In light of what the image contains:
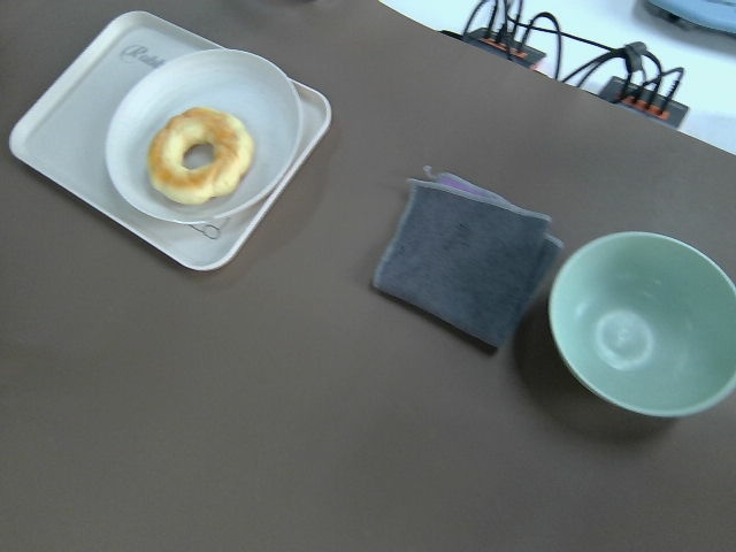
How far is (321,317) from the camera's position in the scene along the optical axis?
1.537 ft

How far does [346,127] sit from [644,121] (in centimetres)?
28.4

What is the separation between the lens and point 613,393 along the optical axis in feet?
1.285

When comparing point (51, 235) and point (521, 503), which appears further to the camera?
point (51, 235)

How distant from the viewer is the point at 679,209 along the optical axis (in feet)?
1.523

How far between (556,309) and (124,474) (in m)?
0.372

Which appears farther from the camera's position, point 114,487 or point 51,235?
point 51,235

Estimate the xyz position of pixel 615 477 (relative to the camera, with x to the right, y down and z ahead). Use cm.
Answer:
(18.4, 15.2, 39.7)

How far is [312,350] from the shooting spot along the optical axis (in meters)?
0.460

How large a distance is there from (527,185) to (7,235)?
519 millimetres

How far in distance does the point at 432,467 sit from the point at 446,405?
0.049 meters

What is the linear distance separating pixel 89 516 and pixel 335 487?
0.671 ft

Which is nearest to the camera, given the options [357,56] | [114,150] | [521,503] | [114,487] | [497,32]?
[521,503]

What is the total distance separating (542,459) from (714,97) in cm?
47.7

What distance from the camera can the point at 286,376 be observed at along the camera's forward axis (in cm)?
45.4

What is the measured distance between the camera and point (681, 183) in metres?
0.472

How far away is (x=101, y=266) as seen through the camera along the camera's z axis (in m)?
0.515

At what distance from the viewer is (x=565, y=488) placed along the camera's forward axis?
39.8cm

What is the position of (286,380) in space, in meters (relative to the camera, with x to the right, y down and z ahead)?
(-0.070, 0.090, 0.453)

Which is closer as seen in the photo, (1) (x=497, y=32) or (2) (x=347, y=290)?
(2) (x=347, y=290)

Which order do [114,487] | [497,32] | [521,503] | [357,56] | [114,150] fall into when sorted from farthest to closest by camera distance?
1. [497,32]
2. [357,56]
3. [114,150]
4. [114,487]
5. [521,503]

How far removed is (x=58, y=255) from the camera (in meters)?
0.525

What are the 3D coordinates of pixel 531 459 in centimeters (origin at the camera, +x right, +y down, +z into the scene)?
(12.5, 14.2, 40.8)
